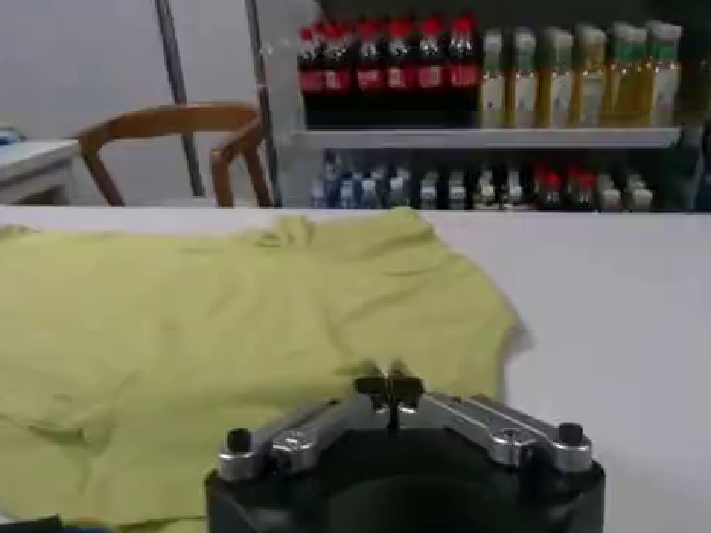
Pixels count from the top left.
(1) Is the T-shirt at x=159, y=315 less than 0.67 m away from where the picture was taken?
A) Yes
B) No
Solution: A
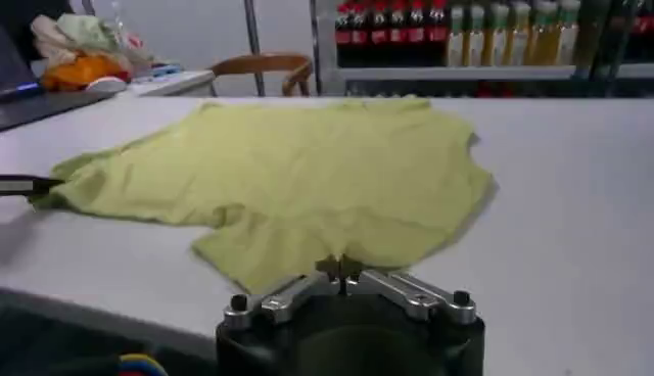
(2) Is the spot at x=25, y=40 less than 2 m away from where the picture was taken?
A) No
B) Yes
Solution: B
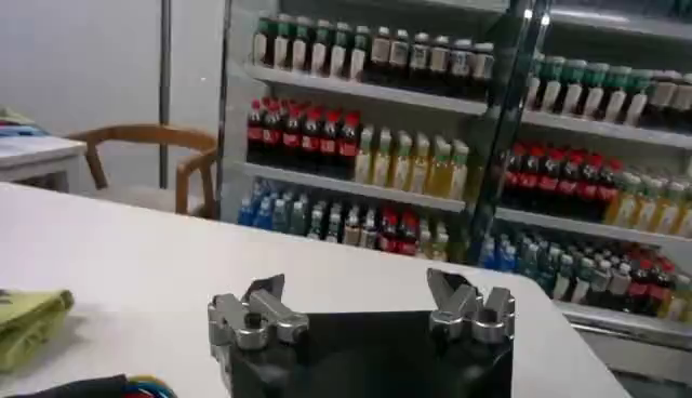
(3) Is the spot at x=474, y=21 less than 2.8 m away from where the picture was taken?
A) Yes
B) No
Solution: A
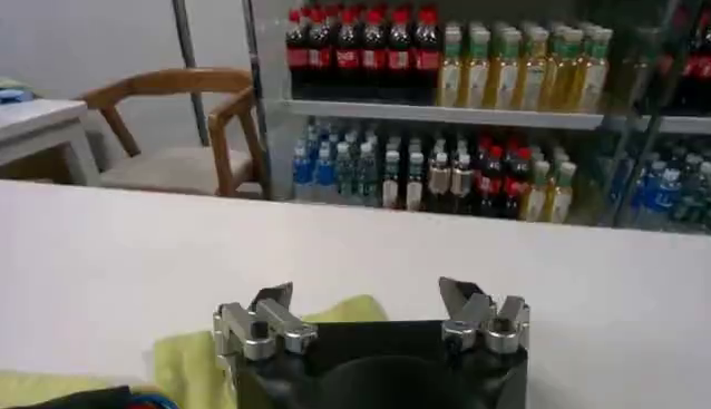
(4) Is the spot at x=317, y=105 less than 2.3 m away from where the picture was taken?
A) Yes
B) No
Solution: A
